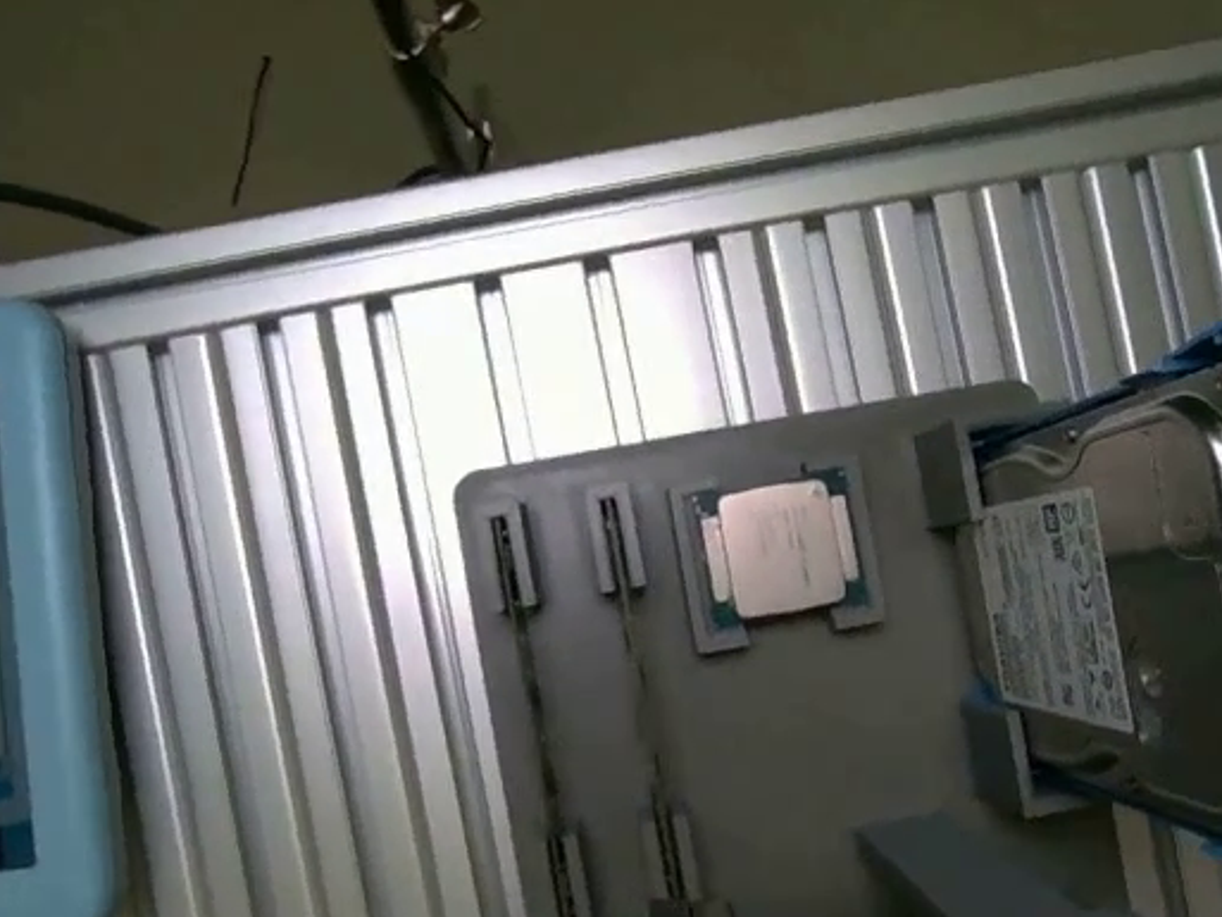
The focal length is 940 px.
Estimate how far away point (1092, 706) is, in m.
0.24
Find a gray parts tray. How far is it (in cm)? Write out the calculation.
Position in the image: (803, 732)
Edges: (504, 763), (971, 683)
Apparent size = √((971 - 504)² + (763 - 683)²) = 474 px
Actual size ≈ 16.5 cm
Depth = focal length × actual size / apparent size = 940 × 16.5 / 474 = 32.7 cm
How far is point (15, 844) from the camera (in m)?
0.29
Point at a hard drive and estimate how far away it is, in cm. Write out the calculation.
Position in the image: (1175, 634)
Edges: (1168, 370), (1168, 818)
Apparent size = 818 - 370 = 448 px
Actual size ≈ 10.6 cm
Depth = focal length × actual size / apparent size = 940 × 10.6 / 448 = 22.2 cm
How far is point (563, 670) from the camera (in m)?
0.32
